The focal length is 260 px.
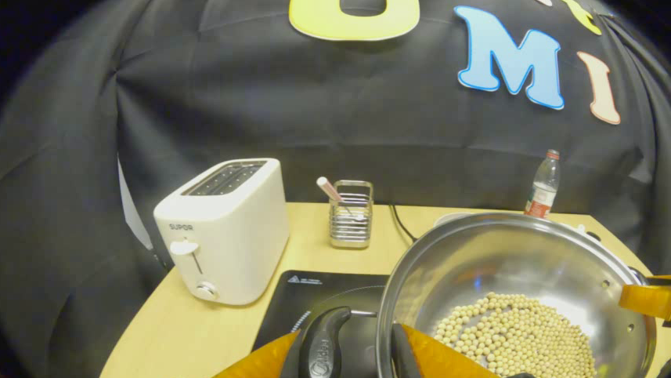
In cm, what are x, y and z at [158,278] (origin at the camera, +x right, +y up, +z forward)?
(-58.7, -30.1, 61.8)

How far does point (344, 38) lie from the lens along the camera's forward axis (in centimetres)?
47.1

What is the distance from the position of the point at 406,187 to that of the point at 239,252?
46.2cm

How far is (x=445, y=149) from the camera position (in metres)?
0.575

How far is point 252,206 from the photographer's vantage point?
320mm

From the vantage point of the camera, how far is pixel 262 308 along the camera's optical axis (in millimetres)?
316

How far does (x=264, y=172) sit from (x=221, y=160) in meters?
0.283

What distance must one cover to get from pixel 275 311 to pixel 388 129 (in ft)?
1.601

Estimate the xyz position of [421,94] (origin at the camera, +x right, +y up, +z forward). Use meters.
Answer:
(0.197, 0.259, 0.529)

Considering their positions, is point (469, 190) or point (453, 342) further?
point (469, 190)

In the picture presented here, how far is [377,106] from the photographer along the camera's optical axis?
0.544 meters

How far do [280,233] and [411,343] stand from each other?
0.367 meters

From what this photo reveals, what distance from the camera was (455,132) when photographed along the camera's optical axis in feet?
1.823

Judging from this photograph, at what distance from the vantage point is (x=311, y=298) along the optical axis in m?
0.280

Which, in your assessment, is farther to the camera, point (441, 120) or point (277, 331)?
point (441, 120)

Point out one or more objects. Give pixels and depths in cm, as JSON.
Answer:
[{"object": "pot", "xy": [518, 280], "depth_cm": 19.9}, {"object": "cooktop", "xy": [315, 296], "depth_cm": 28.2}]

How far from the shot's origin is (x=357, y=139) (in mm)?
577

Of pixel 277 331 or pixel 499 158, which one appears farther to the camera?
pixel 499 158
